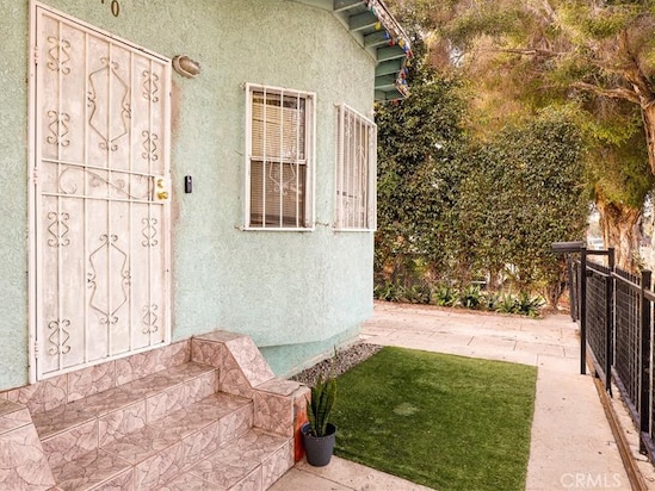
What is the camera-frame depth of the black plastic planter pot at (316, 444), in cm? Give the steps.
Edge pixels: (326, 424), (326, 465)
Physical span across the view ≈ 37.1 cm
Apparent span = 465 - 424 = 41 px
Focal length ≈ 450 px
Distance from the camera = focal length * physical span / apparent span = 450 * 37.1 / 41 = 407.2 cm
